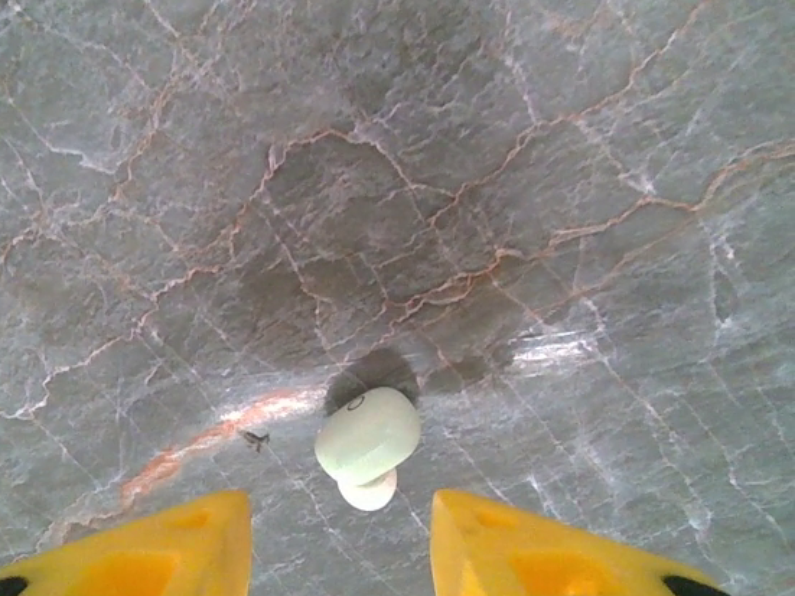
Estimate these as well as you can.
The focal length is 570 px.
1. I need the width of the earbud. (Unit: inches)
0.7 inches
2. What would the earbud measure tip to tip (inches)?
0.9 inches
